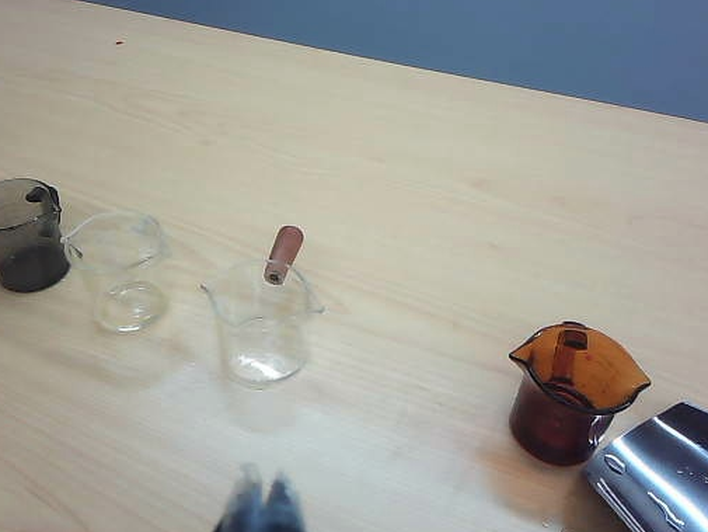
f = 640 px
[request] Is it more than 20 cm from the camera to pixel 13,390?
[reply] yes
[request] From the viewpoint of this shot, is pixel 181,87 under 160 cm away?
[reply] yes
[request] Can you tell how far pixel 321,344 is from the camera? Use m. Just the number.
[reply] 0.429
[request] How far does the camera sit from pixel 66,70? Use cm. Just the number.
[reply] 68.5
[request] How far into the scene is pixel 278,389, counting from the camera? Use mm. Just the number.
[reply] 402
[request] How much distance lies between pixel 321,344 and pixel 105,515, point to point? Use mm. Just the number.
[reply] 163
